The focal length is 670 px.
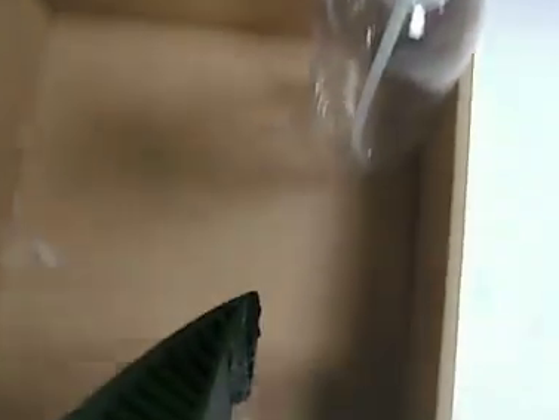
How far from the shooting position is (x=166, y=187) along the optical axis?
250 mm

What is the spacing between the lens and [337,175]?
247mm

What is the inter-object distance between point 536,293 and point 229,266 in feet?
0.35

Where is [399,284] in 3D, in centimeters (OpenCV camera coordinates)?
(4.3, 2.6, 23.5)

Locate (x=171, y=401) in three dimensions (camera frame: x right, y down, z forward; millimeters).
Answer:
(-16, 28, 100)

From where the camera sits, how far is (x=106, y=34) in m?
0.26

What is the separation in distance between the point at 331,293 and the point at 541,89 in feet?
0.34

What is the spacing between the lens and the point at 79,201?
0.25 m

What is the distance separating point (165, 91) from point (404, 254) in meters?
0.11

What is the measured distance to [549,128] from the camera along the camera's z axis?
234 mm

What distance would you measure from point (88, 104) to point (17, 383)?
0.339 ft

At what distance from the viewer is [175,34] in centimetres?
26.0

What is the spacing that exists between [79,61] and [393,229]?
0.14 m

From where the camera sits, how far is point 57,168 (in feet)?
0.83

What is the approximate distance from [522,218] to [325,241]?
2.76 inches

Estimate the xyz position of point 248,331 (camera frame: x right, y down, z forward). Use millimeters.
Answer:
(-6, 23, 128)

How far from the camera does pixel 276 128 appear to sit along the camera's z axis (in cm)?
25.2

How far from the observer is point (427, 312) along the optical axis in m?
0.21
